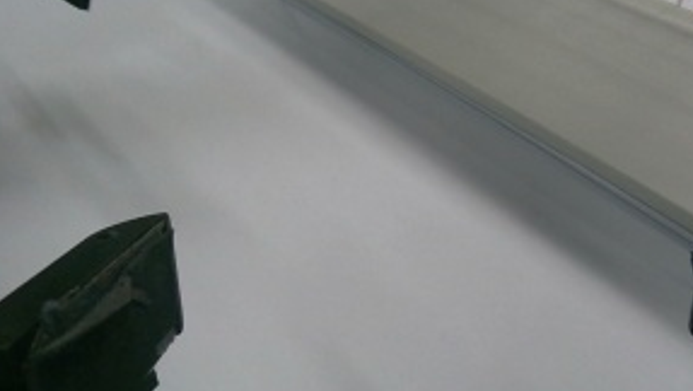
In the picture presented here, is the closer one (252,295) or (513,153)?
(252,295)

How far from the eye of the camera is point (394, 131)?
0.293 meters

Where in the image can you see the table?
(300, 273)

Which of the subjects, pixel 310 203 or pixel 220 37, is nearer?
pixel 310 203

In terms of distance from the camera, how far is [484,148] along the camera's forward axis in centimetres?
27.6

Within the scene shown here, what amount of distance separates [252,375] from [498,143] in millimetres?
169

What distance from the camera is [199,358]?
0.713 ft

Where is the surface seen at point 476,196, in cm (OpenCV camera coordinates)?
(6.5, 0.1, 25.6)

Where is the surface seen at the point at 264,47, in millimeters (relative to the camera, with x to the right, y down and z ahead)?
(-54, -99, 356)

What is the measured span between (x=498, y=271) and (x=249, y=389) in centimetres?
11.5

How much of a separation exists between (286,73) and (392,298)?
0.173 metres

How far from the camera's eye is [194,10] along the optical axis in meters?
0.392

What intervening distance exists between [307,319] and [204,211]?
0.083m

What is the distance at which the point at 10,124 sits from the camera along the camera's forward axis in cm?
32.4

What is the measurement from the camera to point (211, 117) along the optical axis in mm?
315

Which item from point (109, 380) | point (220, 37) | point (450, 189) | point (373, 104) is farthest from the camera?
point (220, 37)

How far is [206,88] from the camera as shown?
33.2 cm

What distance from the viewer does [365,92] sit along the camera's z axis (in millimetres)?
317
